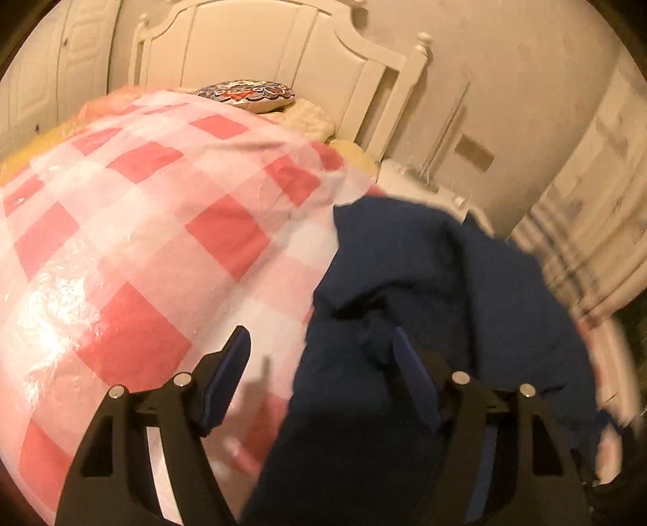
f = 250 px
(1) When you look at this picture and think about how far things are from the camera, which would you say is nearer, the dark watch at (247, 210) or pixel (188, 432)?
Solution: not visible
(2) how far away is pixel (261, 346) from pixel (367, 170)
Use cm.
Solution: ~77.4 cm
